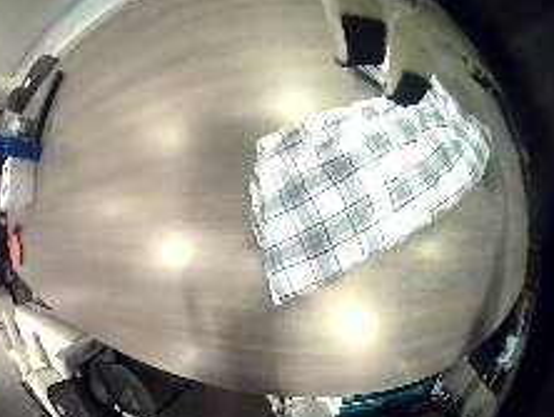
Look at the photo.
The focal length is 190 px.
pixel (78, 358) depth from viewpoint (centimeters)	46.8
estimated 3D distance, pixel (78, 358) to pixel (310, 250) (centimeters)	155.7
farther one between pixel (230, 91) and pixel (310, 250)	pixel (230, 91)
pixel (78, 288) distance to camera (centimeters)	24.8
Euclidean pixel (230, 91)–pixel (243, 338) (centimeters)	39.9
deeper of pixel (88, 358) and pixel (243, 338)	pixel (88, 358)
